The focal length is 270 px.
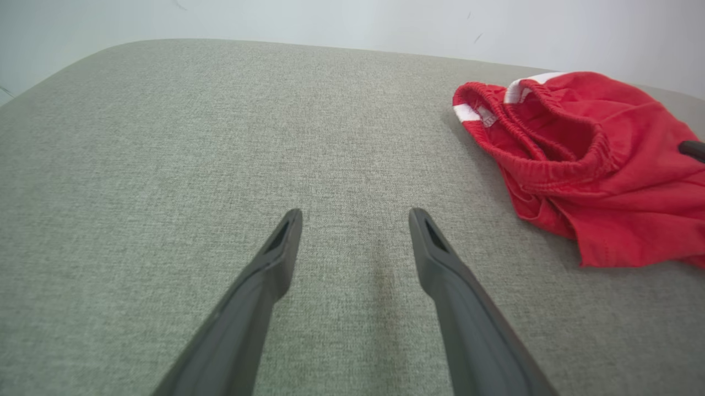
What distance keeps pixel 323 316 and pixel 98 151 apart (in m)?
0.178

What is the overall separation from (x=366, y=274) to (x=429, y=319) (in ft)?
0.113

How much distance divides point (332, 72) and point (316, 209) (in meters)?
0.169

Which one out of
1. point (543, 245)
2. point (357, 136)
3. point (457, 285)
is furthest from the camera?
point (357, 136)

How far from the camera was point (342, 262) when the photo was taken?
0.133m

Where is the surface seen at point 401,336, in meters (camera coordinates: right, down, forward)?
(0.022, 0.063, 0.116)

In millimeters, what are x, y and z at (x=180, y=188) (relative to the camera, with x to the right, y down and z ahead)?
(-97, -2, 153)

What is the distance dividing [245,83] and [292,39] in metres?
0.307

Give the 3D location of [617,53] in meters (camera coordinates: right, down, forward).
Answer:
(0.544, -0.282, 0.509)

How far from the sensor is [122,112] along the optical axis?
0.197 m

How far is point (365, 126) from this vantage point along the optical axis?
20.0 centimetres

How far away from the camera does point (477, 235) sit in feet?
0.486

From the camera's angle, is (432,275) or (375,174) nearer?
(432,275)

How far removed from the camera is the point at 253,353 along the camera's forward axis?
67 millimetres

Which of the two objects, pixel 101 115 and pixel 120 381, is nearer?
pixel 120 381

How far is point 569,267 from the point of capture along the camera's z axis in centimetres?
14.2

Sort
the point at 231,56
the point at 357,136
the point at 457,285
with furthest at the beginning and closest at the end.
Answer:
the point at 231,56
the point at 357,136
the point at 457,285

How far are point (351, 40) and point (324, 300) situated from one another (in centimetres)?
48.8

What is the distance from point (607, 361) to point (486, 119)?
15.1 centimetres

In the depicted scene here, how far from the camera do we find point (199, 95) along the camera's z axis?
8.49 inches

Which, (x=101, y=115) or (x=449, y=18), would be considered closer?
(x=101, y=115)

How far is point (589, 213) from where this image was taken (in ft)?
0.457

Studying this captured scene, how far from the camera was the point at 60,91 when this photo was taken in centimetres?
22.5
